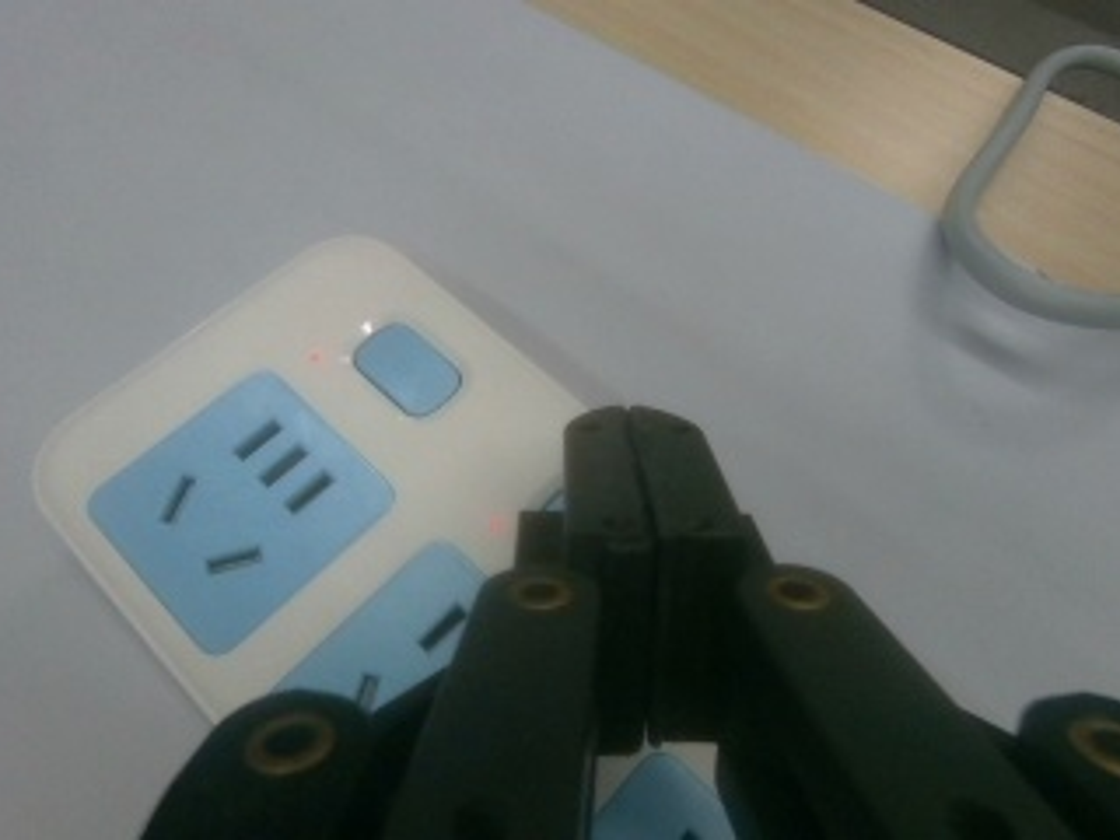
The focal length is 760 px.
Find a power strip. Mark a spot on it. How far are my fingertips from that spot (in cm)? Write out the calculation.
Where the fingertips would meet: pixel (618, 478), depth ~ 11.2 cm
Power strip: pixel (285, 488), depth ~ 11.5 cm
Ahead = object depth - fingertip depth = 11.5 - 11.2 = 0.3 cm
Right of the fingertips ~ -5.0 cm
Down from the fingertips ~ 0.2 cm
Distance = sqrt(ahead**2 + right**2 + down**2) = sqrt(0.3**2 + (-5.0)**2 + 0.2**2) = 5.0 cm
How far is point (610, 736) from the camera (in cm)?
8.1
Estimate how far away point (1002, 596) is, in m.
0.144
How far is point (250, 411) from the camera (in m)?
0.120
